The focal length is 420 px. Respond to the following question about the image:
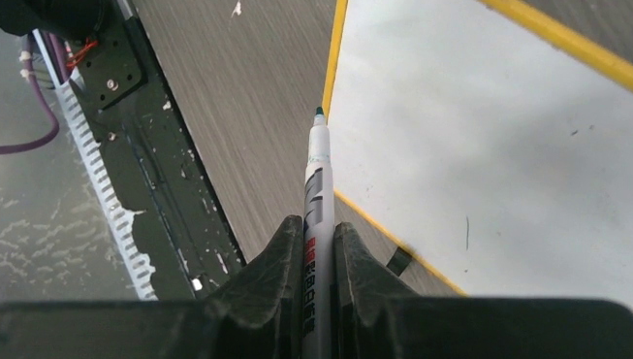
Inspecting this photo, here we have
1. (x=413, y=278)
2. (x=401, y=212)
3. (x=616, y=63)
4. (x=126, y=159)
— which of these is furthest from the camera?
(x=126, y=159)

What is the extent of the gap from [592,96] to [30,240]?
1.830 ft

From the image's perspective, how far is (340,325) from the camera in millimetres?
98

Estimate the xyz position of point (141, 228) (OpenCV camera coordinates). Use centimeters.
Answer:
(-17.9, 5.0, 43.3)

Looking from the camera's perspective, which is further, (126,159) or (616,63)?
(126,159)

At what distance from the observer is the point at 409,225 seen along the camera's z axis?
0.956 ft

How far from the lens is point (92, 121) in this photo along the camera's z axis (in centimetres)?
45.1

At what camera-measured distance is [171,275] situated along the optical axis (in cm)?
42.1

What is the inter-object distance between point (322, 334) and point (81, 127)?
1.477ft

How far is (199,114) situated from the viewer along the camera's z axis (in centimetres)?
41.0

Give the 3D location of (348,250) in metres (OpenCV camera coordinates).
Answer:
(0.009, 0.019, 0.111)

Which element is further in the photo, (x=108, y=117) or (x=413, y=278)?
(x=108, y=117)

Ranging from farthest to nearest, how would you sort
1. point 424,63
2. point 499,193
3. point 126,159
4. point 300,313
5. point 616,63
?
point 126,159
point 499,193
point 424,63
point 616,63
point 300,313

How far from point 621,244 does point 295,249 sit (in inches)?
5.96

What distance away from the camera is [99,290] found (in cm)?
45.5

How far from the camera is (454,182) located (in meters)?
0.226

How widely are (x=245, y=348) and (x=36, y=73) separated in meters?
0.550

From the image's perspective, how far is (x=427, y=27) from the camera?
0.174 meters

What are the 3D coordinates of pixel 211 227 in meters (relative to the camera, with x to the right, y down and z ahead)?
(-0.101, 0.046, 0.408)

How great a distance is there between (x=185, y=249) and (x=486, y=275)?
0.930ft

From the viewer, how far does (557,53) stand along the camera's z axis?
0.469ft

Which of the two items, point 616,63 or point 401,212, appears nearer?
point 616,63

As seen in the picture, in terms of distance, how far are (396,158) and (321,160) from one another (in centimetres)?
10.8
